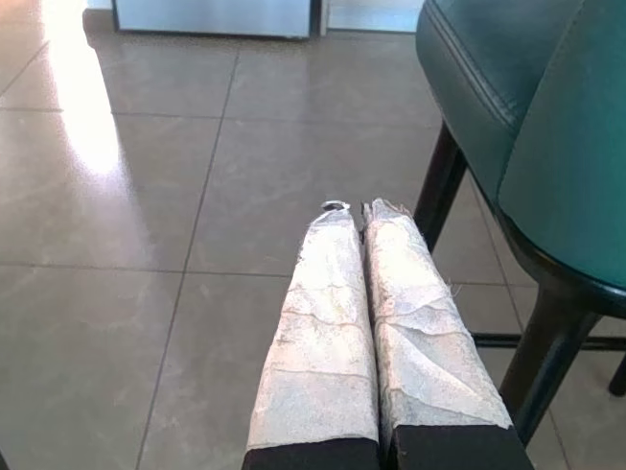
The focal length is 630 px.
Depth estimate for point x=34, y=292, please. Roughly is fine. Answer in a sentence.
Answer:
The photo places point x=34, y=292 at a depth of 1.1 m.
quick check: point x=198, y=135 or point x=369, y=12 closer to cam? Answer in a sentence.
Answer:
Depth-wise, of point x=198, y=135 and point x=369, y=12, the nearer is point x=198, y=135.
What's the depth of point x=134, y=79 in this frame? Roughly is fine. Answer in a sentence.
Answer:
Point x=134, y=79 sits 1.8 m from the camera.
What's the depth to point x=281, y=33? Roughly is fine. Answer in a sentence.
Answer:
The estimated depth of point x=281, y=33 from the camera is 2.0 m.
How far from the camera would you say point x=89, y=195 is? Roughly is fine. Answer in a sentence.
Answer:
Looking through the camera, point x=89, y=195 is about 1.3 m away.
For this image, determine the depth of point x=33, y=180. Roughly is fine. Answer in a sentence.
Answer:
The distance from the camera to point x=33, y=180 is 1.3 m.
